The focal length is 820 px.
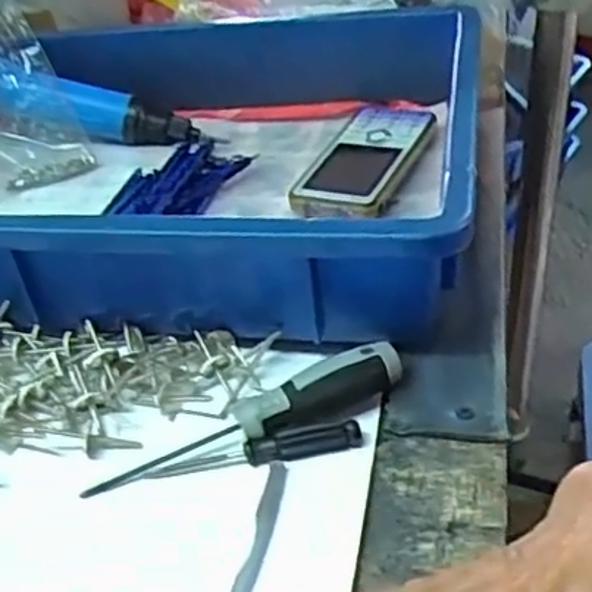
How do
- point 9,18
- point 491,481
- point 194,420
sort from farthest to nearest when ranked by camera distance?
point 9,18 → point 194,420 → point 491,481

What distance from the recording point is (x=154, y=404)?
39.0 cm

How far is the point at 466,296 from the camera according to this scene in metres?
0.42

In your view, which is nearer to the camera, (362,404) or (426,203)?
(362,404)

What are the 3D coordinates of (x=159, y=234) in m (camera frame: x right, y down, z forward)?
(-0.062, -0.028, 0.374)

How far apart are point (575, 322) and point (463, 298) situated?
1.25 m

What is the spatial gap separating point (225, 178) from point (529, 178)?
1.525 feet

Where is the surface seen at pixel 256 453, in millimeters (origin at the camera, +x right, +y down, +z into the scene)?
(-17, 68, 352)

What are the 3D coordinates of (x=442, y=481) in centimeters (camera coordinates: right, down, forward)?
(6.0, 7.6, 33.8)

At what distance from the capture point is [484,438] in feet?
1.16

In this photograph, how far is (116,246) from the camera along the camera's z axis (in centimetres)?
37.9

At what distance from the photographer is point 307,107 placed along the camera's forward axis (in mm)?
625

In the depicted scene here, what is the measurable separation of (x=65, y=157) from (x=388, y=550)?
41.2cm

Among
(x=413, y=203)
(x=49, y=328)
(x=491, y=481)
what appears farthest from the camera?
(x=413, y=203)

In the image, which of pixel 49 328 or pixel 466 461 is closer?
pixel 466 461

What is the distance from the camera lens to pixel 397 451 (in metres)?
0.35

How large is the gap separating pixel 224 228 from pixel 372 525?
14.2 centimetres

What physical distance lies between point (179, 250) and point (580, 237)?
1.60 meters

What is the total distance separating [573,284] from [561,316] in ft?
0.41

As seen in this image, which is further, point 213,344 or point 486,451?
point 213,344

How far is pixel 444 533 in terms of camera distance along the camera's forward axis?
316 mm

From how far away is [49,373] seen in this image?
40.2cm

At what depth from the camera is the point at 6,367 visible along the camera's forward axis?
0.41m
